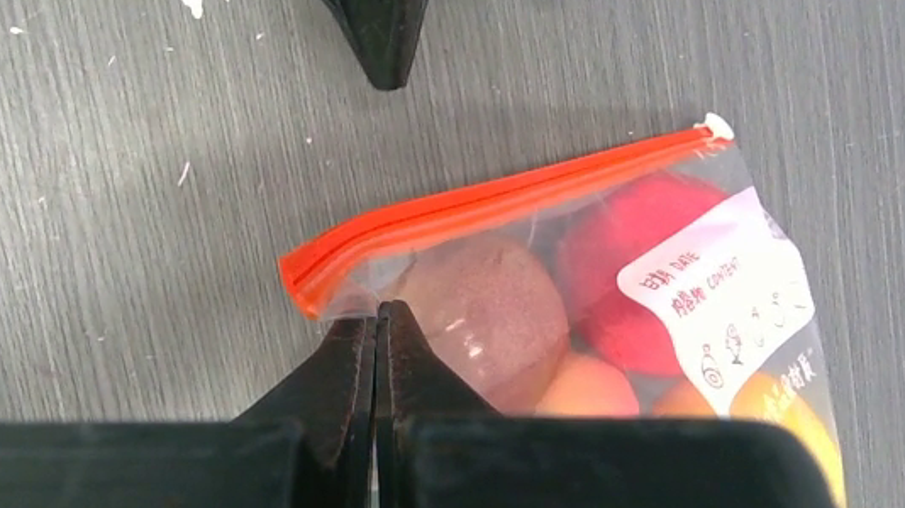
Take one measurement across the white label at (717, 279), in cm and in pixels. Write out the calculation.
True size: about 4.5 cm
Opposite edges: (682, 232), (773, 352)
Size in pixels = sqrt((773 - 682)^2 + (352 - 232)^2) = 151 px
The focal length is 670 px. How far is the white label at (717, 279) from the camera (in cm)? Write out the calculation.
Depth = focal length * true size / size in pixels = 670 * 4.5 / 151 = 20.0 cm
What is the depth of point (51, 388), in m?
0.249
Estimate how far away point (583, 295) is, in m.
0.202
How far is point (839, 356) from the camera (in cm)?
35.9
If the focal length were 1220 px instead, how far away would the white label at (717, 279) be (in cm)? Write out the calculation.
Depth = focal length * true size / size in pixels = 1220 * 4.5 / 151 = 36.4 cm
